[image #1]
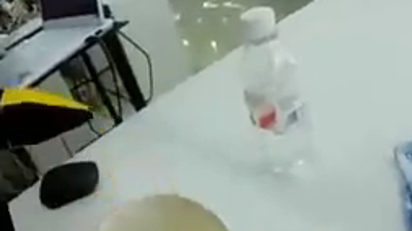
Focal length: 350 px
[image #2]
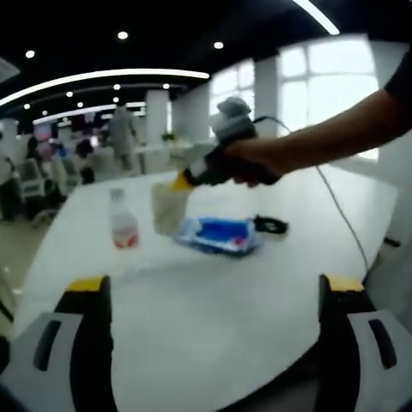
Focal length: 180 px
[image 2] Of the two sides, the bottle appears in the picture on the left.
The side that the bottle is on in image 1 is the right.
